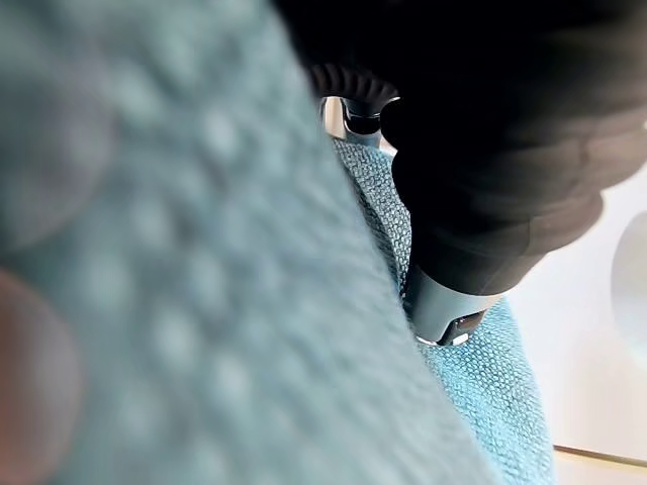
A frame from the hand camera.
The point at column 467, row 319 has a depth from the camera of 3.4 in.
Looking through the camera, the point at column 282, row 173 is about 2.5 in away.
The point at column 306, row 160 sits 2.7 in from the camera.
